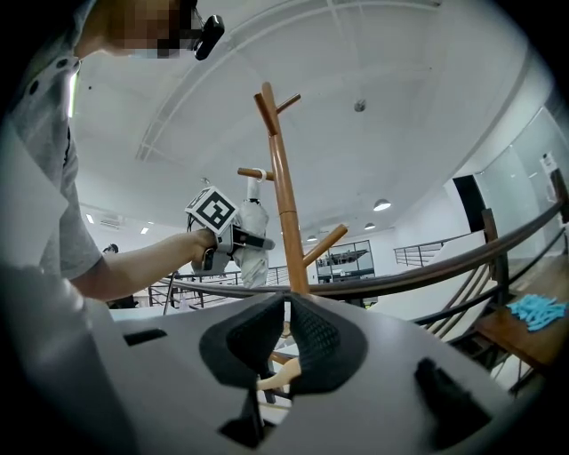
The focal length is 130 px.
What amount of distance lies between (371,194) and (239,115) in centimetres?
475.8

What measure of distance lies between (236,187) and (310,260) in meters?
4.001

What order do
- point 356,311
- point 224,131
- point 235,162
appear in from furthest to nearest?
point 235,162
point 224,131
point 356,311

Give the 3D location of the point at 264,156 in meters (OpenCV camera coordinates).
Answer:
(-0.494, -1.648, 2.946)

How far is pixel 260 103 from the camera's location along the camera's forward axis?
21.8 cm

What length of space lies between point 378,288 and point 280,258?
607.4 cm

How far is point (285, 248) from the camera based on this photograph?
227 mm

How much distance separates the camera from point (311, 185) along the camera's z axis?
405.0cm

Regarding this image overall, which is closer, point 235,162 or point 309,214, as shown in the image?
point 235,162

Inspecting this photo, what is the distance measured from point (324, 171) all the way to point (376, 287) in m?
3.616

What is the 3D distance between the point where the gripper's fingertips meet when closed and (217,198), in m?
0.196

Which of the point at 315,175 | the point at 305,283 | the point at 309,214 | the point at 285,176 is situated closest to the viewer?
the point at 305,283

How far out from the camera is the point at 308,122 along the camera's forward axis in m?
2.272

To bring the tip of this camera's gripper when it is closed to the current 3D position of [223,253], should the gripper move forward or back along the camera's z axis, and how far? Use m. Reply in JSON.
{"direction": "forward", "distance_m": 0.140}

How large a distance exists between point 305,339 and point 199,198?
251 mm

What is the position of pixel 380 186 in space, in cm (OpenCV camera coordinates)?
(330.9, -139.9, 398.0)

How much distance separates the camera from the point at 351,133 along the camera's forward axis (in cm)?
246.9

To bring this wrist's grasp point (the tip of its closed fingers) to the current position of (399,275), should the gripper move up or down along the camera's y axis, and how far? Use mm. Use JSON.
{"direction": "down", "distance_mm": 168}

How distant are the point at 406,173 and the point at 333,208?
291.1cm

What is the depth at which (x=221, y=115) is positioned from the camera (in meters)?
1.878

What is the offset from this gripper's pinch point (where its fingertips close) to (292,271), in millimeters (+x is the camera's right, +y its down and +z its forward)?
(18, 21, 108)

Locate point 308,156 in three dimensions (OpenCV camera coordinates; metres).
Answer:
(0.585, -1.735, 3.096)

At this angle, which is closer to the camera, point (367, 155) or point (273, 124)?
point (273, 124)

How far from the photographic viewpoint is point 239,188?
3804mm

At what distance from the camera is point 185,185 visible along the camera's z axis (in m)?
3.195

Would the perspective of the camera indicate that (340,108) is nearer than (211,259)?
No

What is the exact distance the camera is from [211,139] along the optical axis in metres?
2.275
